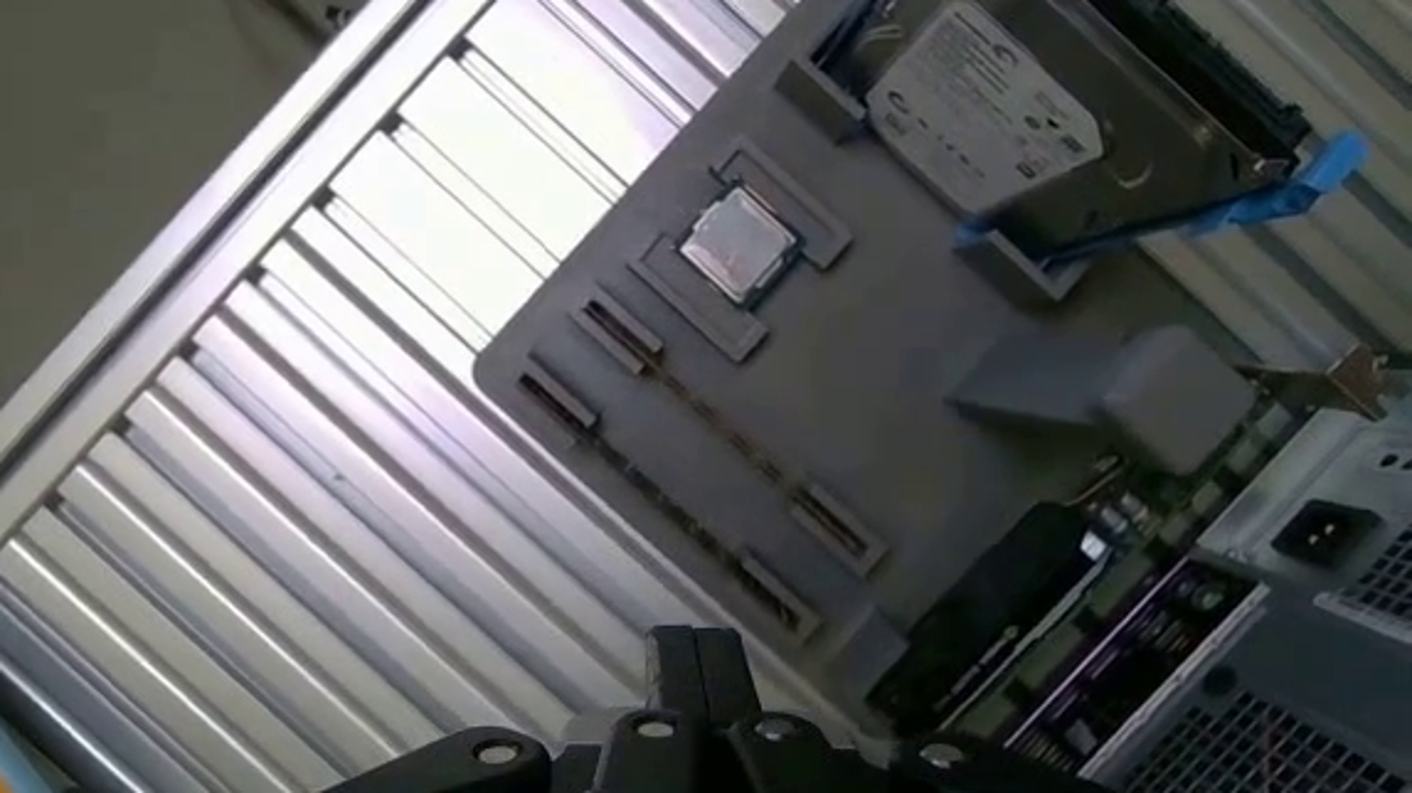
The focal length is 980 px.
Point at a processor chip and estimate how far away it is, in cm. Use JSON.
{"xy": [740, 247], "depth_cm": 35.8}
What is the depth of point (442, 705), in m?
0.380
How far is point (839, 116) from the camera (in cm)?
34.4
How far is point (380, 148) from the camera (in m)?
0.377
